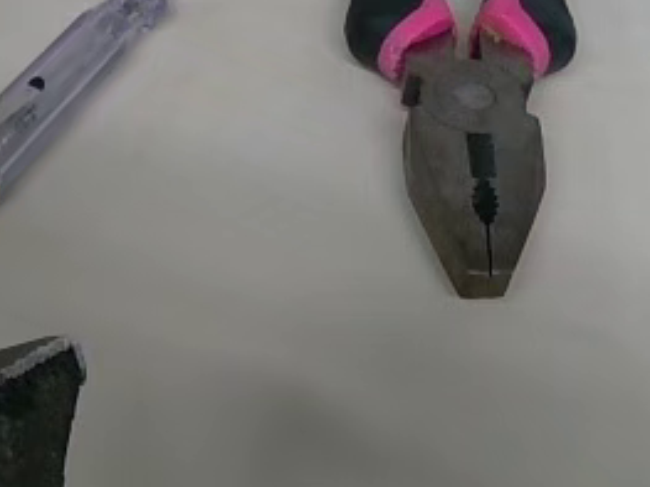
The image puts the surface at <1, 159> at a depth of 18.7 cm.
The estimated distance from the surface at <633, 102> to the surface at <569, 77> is 1.5 cm.
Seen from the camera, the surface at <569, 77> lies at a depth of 21.6 cm.
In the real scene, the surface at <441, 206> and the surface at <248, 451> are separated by 6.0 cm, point to point.
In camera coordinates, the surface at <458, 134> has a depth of 19.2 cm.
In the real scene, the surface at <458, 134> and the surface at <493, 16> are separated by 3.5 cm, point to point.
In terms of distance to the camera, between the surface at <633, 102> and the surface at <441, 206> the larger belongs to the surface at <633, 102>.
